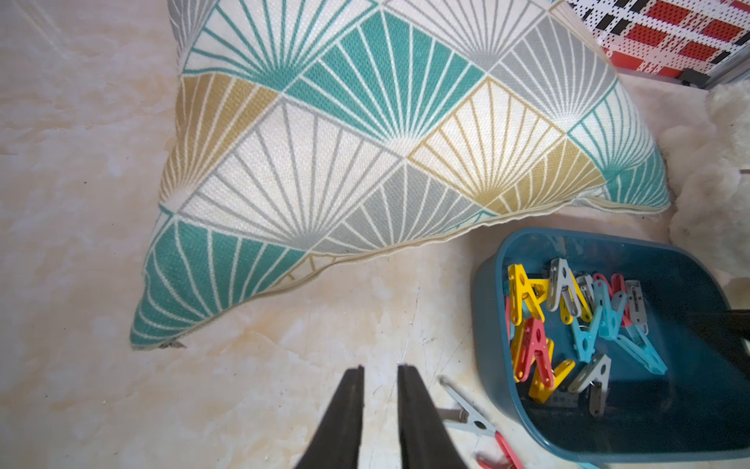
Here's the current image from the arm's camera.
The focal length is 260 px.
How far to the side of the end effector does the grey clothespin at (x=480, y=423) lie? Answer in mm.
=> 89 millimeters to the right.
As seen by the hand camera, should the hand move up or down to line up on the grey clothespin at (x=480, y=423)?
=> Down.
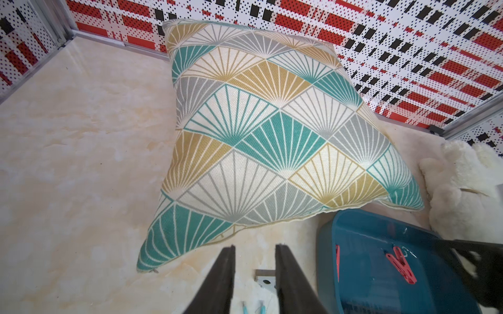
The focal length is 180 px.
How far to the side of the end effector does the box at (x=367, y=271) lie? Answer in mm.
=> 202 millimeters to the right.
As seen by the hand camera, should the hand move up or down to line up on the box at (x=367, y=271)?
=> Down.
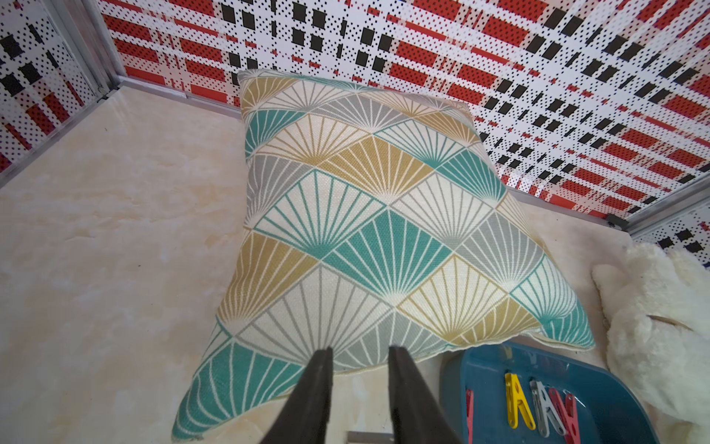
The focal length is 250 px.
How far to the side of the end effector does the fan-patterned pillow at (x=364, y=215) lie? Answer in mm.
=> 6 millimeters to the right.
